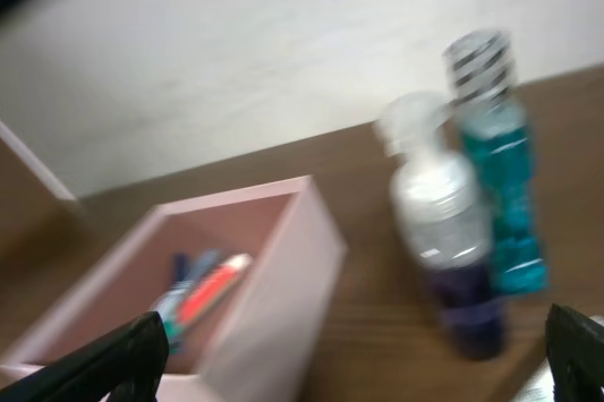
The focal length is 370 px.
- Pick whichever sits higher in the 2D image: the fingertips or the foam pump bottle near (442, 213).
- The foam pump bottle near (442, 213).
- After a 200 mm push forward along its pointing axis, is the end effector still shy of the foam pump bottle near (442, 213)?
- Nope.
